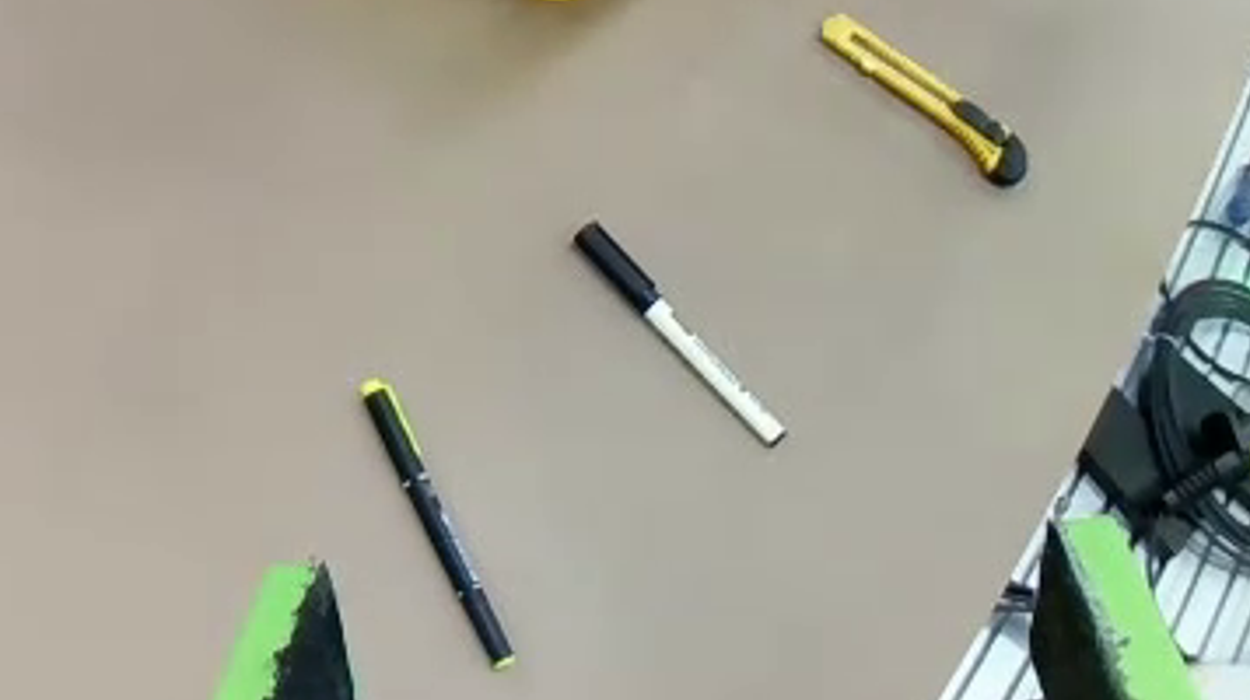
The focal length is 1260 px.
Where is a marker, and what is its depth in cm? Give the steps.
Pixel: (593, 239)
Opposite edges: (582, 229), (777, 440)
Apparent size = √((777 - 582)² + (440 - 229)²) = 287 px
True size ≈ 13.7 cm
Distance from the camera = focal length × true size / apparent size = 1260 × 13.7 / 287 = 60.1 cm
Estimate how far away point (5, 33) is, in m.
0.57
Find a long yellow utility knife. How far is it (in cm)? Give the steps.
Pixel: (915, 82)
Opposite edges: (834, 16), (1024, 176)
Apparent size = √((1024 - 834)² + (176 - 16)²) = 248 px
True size ≈ 14.6 cm
Distance from the camera = focal length × true size / apparent size = 1260 × 14.6 / 248 = 74.2 cm
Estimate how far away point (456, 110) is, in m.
0.63
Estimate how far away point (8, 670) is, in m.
0.44
